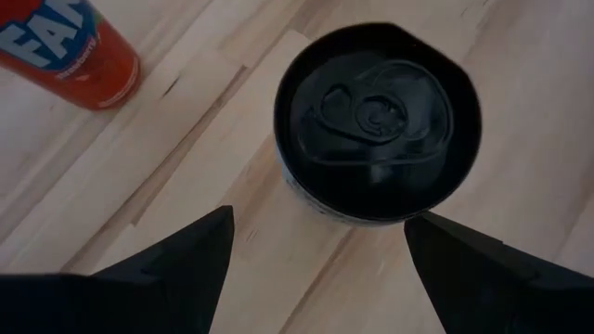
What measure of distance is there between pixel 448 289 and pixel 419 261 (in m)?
0.015

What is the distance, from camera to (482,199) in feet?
0.765

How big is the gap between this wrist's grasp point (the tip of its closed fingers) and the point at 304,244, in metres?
0.122

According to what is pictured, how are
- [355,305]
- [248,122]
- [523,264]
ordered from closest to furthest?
[523,264] < [355,305] < [248,122]

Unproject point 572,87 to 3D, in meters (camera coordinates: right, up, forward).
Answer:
(0.229, 0.069, 0.250)

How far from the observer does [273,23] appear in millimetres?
256

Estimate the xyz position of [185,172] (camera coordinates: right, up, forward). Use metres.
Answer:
(-0.089, -0.001, 0.233)

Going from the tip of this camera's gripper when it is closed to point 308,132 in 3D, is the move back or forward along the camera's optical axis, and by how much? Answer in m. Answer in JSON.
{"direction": "back", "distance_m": 0.028}

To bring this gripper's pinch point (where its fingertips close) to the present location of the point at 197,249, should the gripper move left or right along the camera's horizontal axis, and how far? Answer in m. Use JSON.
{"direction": "left", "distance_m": 0.035}

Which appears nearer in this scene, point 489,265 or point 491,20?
point 489,265

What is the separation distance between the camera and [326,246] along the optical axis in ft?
0.740

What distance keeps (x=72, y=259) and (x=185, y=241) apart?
20.9 cm

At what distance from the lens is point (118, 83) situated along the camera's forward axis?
221mm

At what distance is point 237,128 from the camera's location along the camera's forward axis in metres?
0.240

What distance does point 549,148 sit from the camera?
9.47 inches

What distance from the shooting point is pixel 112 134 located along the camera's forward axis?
237 mm

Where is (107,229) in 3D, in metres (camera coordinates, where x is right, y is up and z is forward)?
(-0.145, -0.045, 0.225)

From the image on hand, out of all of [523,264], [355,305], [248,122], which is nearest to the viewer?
[523,264]

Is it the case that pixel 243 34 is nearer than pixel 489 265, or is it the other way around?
pixel 489 265

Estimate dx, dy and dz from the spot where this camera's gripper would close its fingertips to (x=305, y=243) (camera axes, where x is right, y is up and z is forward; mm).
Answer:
(-5, -36, 116)

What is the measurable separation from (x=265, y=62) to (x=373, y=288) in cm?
19.7

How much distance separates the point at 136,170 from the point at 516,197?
0.298m

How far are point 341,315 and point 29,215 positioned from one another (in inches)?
9.67

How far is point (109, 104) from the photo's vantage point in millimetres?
232

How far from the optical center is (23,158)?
23.2 cm

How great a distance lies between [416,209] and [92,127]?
0.257 metres

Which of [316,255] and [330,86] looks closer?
[330,86]
